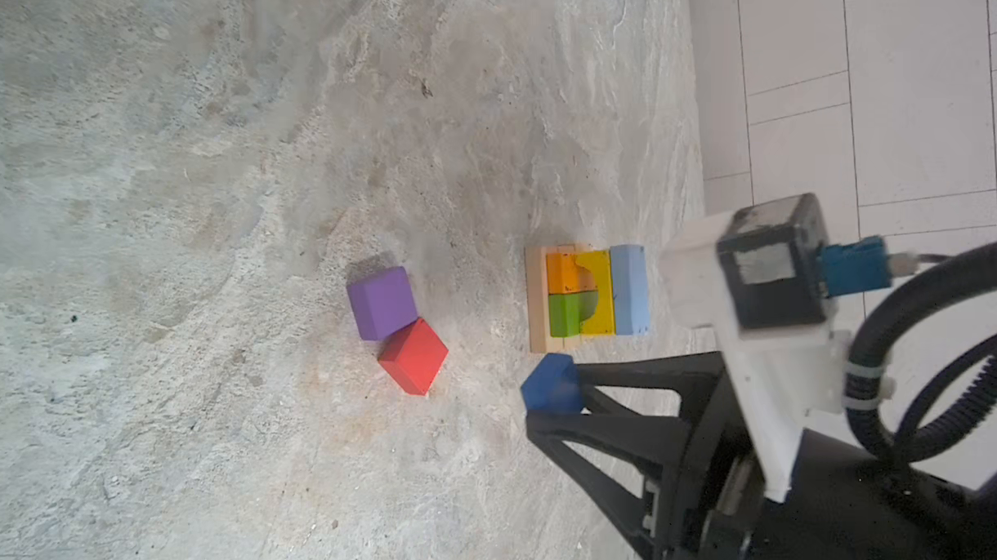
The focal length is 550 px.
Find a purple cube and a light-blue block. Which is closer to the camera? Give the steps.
Purple cube: at (383, 295), depth ~ 29.0 cm
Light-blue block: at (628, 261), depth ~ 39.1 cm
Comparison: 29.0 < 39.1
Closer to the camera: purple cube
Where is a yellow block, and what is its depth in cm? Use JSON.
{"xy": [601, 326], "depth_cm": 40.2}
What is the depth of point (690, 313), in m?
0.180
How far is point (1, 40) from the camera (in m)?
0.186
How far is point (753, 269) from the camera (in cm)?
16.4
